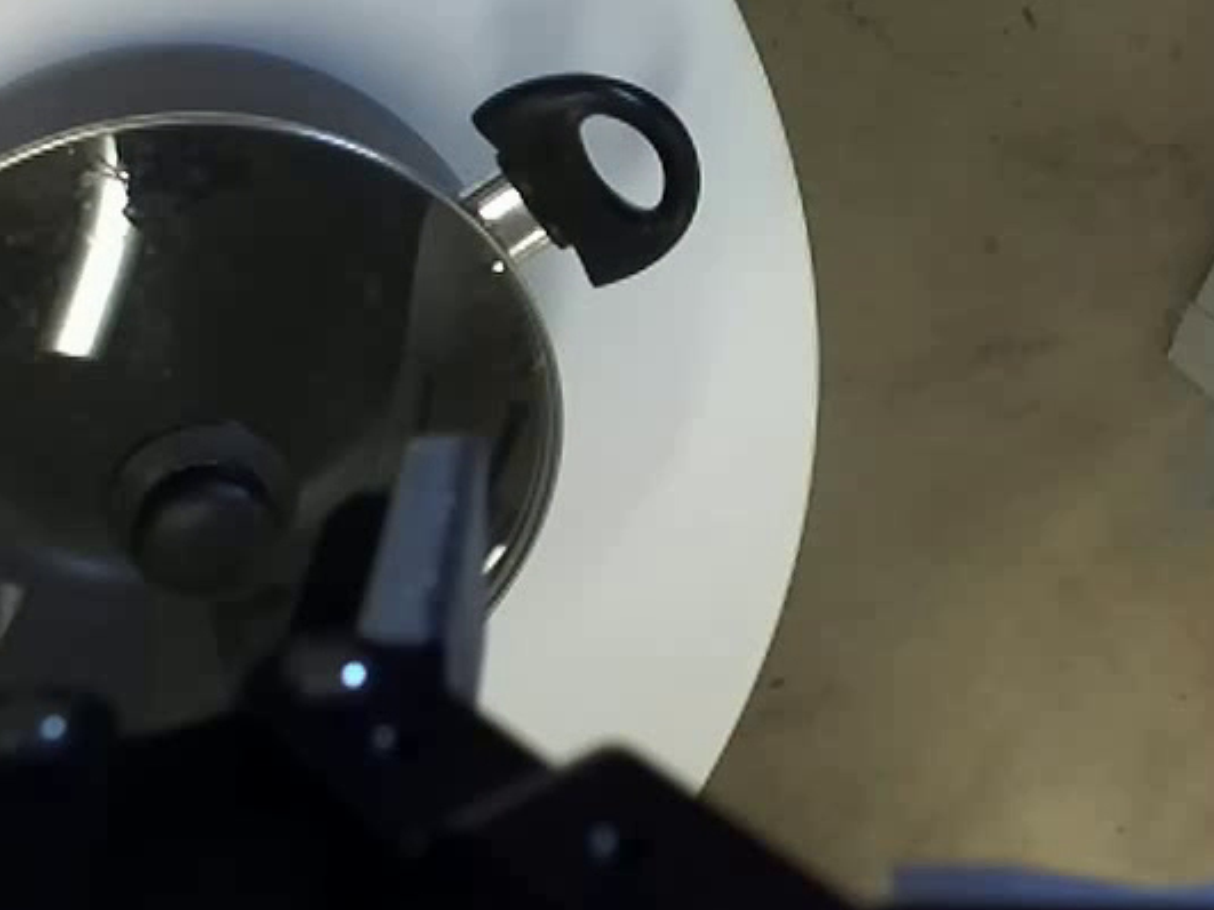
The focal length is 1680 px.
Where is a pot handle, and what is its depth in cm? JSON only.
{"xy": [533, 117], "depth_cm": 53.4}
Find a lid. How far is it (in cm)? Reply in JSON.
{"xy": [147, 346], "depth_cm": 52.3}
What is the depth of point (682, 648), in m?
0.785
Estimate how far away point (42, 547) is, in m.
0.546
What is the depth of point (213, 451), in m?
0.515
